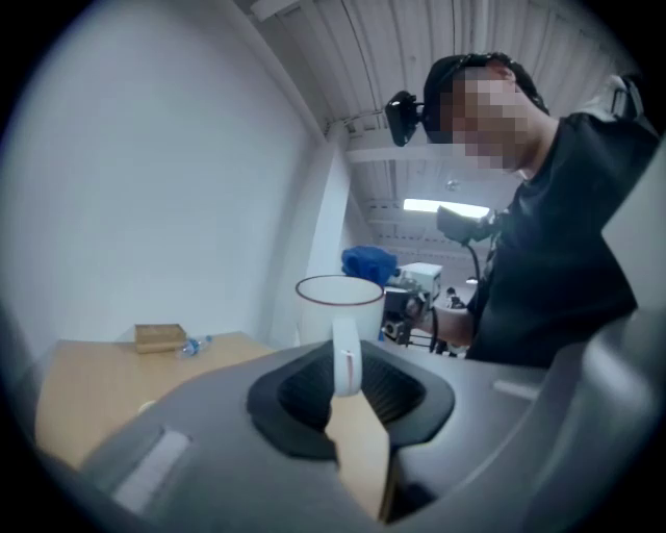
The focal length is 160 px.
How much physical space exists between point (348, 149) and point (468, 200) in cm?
231.8

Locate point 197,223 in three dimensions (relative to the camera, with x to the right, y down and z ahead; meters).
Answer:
(-0.681, -0.205, 0.600)

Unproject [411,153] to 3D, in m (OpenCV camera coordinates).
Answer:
(0.791, -1.194, 1.369)

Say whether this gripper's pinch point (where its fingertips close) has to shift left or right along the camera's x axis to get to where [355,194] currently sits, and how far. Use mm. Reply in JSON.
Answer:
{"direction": "right", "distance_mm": 296}

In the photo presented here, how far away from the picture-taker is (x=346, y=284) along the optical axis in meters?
0.143

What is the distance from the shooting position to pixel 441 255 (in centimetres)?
404.0

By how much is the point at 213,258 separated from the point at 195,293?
0.203 meters

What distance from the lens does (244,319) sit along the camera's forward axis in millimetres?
921

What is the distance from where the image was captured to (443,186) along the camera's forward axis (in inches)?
83.51

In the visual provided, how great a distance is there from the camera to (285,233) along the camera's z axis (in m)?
1.218

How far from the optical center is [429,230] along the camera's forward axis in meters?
3.502

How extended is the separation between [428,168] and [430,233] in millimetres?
2189

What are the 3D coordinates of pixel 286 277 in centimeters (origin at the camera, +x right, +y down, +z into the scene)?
(-39.8, 9.5, 120.0)

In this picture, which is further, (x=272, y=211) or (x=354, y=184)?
(x=354, y=184)

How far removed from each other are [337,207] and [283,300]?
1.025 meters

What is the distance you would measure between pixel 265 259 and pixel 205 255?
432 millimetres

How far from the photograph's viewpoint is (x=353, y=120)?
135.9 centimetres

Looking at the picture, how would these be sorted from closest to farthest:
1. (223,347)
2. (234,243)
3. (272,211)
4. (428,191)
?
1. (223,347)
2. (234,243)
3. (272,211)
4. (428,191)

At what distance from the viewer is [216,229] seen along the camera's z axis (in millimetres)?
704

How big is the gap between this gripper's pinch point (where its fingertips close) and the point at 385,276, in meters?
0.103

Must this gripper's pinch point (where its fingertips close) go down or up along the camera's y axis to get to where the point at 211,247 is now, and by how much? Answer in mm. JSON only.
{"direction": "up", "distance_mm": 149}

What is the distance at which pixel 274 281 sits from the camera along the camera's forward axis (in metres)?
1.165

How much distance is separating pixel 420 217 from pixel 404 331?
11.548 ft

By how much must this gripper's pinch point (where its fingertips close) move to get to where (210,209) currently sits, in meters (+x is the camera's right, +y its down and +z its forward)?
(-0.657, -0.340, 0.542)

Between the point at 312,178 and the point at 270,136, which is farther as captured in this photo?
the point at 312,178

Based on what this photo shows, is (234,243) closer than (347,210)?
Yes

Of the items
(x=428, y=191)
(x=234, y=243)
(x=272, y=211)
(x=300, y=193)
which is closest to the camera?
(x=234, y=243)
